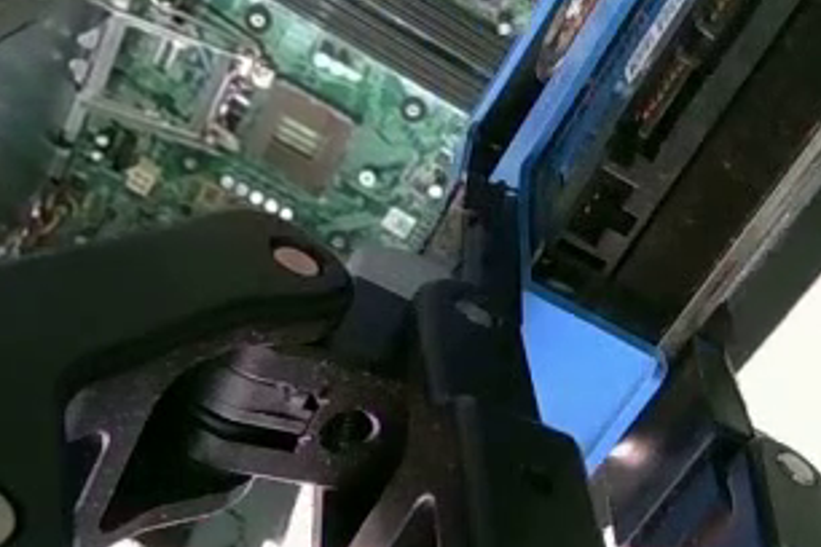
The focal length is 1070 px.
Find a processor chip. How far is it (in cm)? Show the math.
Position in the image: (301, 135)
Endpoints: (257, 112), (342, 163)
Size in the image = √((342 − 257)² + (163 − 112)²) = 99 px
Real size ≈ 4.3 cm
Distance = focal length × real size ÷ size in the image = 1070 × 4.3 ÷ 99 = 46.5 cm
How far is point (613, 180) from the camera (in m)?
0.137
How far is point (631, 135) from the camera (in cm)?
13.5
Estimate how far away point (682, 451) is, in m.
0.133
